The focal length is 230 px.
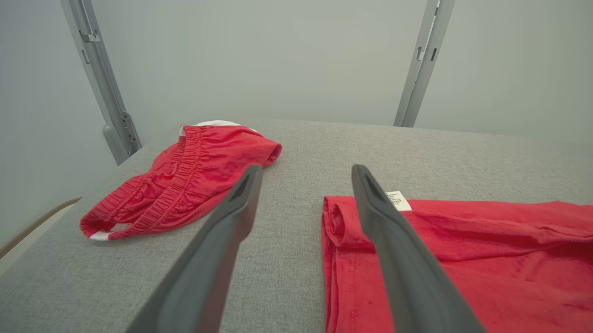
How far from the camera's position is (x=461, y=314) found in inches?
1.95

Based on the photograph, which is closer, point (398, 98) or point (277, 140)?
point (277, 140)

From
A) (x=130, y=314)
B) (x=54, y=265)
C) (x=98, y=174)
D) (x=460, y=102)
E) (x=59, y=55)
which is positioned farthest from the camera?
(x=460, y=102)

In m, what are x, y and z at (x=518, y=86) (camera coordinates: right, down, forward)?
(0.728, -0.241, 0.710)

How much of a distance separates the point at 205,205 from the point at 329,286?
14.9 centimetres

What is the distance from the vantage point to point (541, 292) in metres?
0.172

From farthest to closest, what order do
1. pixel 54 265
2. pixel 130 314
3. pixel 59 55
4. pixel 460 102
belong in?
pixel 460 102 → pixel 59 55 → pixel 54 265 → pixel 130 314

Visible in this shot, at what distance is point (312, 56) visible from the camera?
27.30 inches

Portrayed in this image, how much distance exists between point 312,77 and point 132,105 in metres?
0.645

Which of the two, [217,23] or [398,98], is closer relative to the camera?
[217,23]

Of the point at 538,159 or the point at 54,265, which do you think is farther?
the point at 538,159

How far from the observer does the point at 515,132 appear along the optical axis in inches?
31.26

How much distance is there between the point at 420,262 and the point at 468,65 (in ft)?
2.826

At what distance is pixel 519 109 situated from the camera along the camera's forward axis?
750 millimetres

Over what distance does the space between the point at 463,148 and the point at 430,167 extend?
12.3 cm

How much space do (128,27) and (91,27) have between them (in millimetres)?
104

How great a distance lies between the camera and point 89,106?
24.53 inches

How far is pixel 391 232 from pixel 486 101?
3.058ft

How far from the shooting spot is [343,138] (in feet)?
1.343

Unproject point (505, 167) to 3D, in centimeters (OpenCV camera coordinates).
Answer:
(33.2, 1.2, 34.8)

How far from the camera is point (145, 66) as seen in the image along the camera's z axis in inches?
28.41

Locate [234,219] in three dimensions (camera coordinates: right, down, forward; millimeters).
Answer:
(-20, 19, 72)

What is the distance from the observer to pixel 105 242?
0.728 ft
